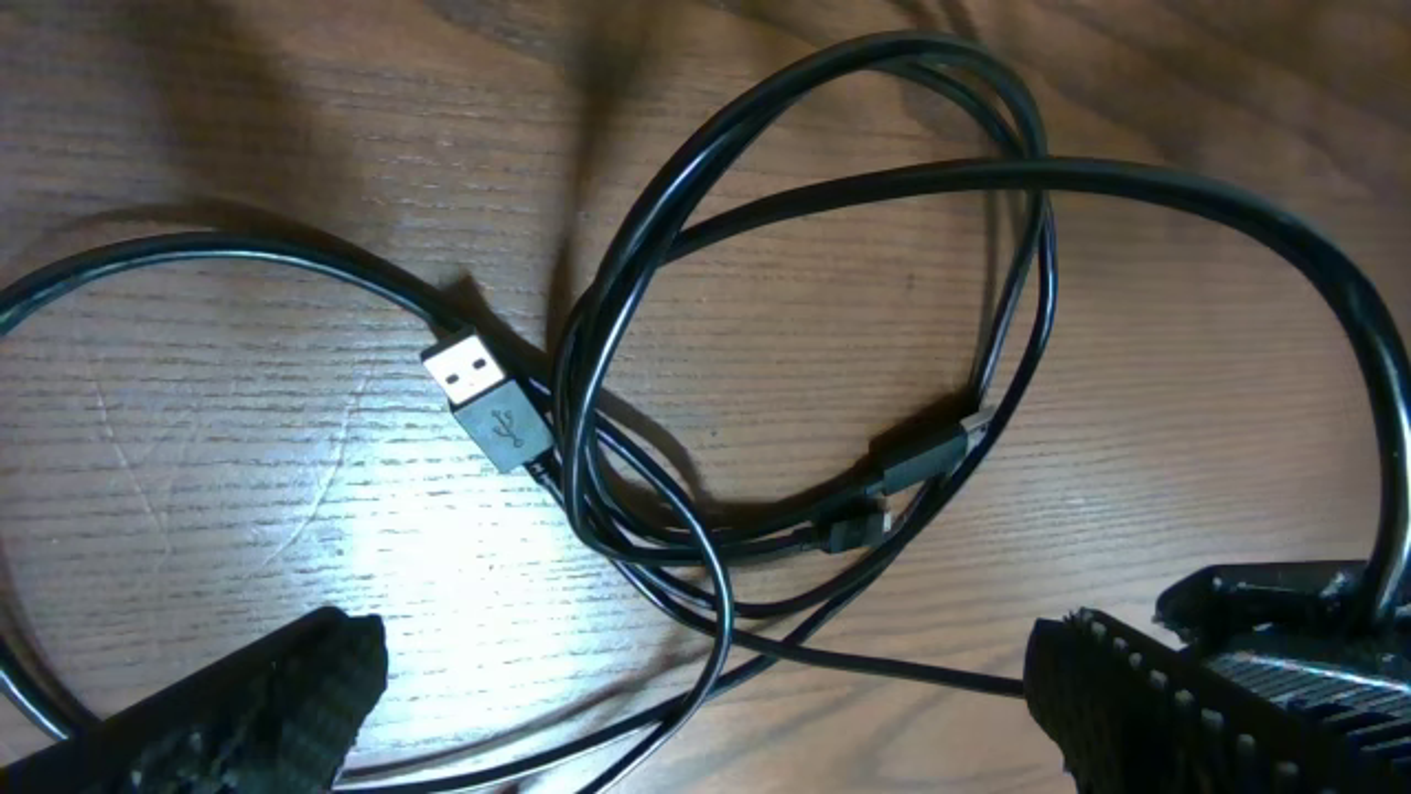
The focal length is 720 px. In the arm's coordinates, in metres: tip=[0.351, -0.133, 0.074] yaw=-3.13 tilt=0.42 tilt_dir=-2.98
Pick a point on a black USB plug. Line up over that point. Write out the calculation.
Black USB plug: pixel (492, 409)
Spot straight below the gripper: (584, 455)
Offset right in the picture ≈ -0.016 m
Offset up in the picture ≈ 0.008 m
Picture right, in the arm's axes = (cos(yaw), sin(yaw)) = (cos(-3.13), sin(-3.13)) = (-1.000, -0.012)
Picture up, in the arm's axes = (-sin(yaw), cos(yaw)) = (0.012, -1.000)
Move = offset right × picture right + offset up × picture up = -0.016 × (-1.000, -0.012) + 0.008 × (0.012, -1.000) = (0.016, -0.008) m
Goal = tip + move = (0.351, -0.133) + (0.016, -0.008) = (0.367, -0.141) m
Distance to move = √(0.016² + (-0.008)²) = 0.018 m
Lined up before moving (within 0.02 m)? 0.018 < 0.02, so yes
